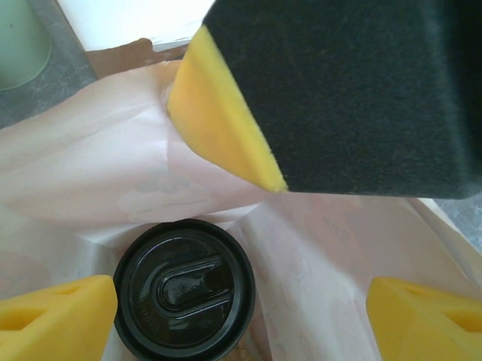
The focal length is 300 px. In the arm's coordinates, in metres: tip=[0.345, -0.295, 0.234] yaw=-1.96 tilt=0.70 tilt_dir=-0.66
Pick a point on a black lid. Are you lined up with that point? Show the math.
Black lid: at (186, 259)
Where the gripper would land, going straight down: (214, 272)
Gap right in the image ≈ -0.015 m
Gap up in the image ≈ 0.008 m
Image right, in the arm's axes = (cos(yaw), sin(yaw)) = (cos(-1.96), sin(-1.96)) = (-0.379, -0.925)
Image up, in the arm's axes = (-sin(yaw), cos(yaw)) = (0.925, -0.379)
Move = gap right · image right + gap up · image up = -0.015 · (-0.379, -0.925) + 0.008 · (0.925, -0.379) = (0.013, 0.011) m
Goal = tip + move = (0.345, -0.295) + (0.013, 0.011) = (0.358, -0.284) m
Length of the move = √(0.013² + 0.011²) = 0.017 m
Lined up (within 0.02 m)? 0.017 < 0.02, so yes
